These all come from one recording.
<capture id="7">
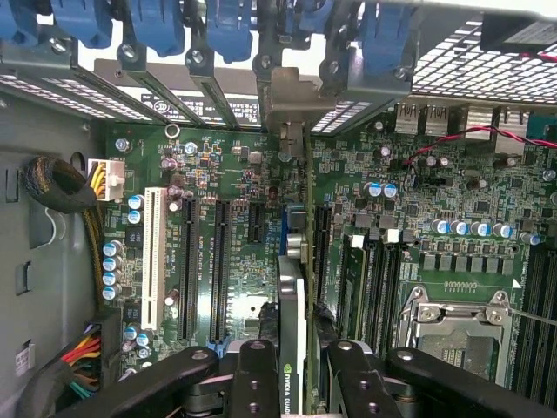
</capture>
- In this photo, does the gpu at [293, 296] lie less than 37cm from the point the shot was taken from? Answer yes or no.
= yes
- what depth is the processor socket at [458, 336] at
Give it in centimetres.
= 22.5
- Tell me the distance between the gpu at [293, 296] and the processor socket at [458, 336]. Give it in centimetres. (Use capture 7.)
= 14.1
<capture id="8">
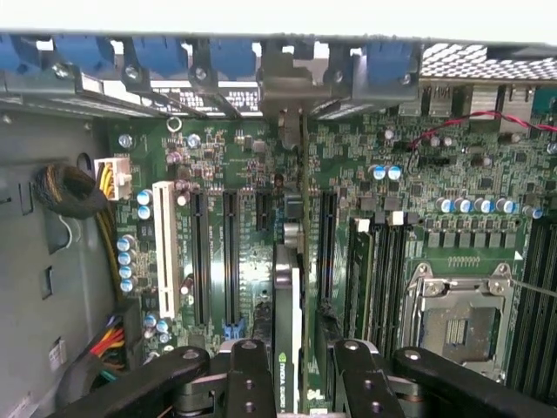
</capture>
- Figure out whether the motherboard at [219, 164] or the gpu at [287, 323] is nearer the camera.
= gpu
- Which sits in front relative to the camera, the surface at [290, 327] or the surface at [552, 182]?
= surface at [290, 327]
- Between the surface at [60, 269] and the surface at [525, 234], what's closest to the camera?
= surface at [60, 269]
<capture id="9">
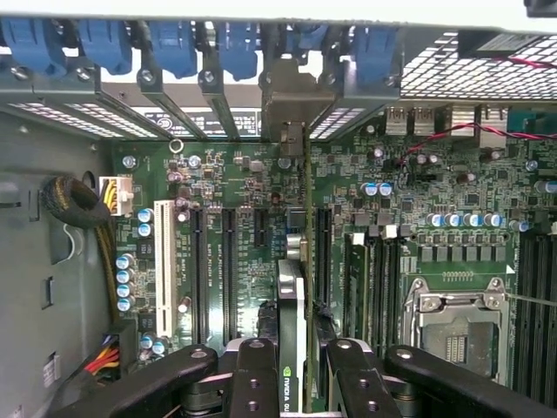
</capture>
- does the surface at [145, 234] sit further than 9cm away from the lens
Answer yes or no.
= yes
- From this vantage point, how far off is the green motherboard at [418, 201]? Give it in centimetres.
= 23.1
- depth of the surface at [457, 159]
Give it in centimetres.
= 23.1
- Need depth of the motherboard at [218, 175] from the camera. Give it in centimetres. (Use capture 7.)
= 21.3
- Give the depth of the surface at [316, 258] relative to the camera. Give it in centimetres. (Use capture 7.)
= 21.6
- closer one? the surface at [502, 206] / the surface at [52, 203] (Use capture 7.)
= surface at [52, 203]
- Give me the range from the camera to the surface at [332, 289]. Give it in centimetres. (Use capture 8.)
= 23.0
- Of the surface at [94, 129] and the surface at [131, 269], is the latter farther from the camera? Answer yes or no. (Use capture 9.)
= yes
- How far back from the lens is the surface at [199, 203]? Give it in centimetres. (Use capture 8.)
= 21.3
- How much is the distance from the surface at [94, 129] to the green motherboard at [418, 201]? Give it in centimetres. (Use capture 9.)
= 20.2
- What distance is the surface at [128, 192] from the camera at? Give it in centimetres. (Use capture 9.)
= 21.2
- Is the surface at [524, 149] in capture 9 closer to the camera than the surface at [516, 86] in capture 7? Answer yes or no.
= no
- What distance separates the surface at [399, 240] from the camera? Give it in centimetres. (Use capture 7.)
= 20.5
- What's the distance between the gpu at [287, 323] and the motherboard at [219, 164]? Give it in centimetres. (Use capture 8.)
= 11.1
